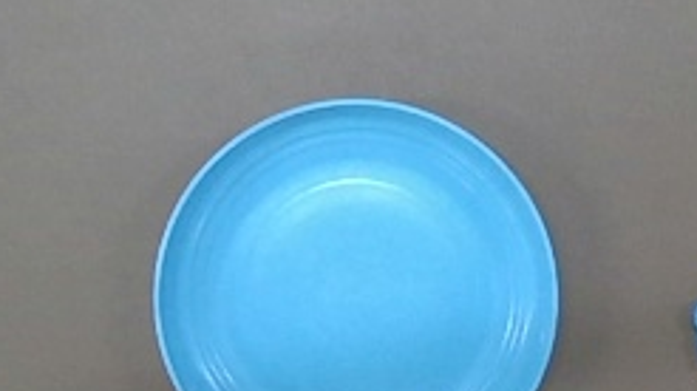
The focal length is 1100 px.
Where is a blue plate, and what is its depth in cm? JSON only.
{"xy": [355, 262], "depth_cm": 55.2}
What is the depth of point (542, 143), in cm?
55.4
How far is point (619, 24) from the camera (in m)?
0.55
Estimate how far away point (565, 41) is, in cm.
54.8
